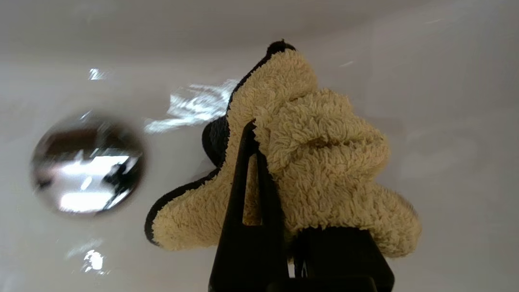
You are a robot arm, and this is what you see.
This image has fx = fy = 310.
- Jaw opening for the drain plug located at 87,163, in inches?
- approximately 2.9 inches
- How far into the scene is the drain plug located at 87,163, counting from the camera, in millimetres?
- approximately 207 millimetres
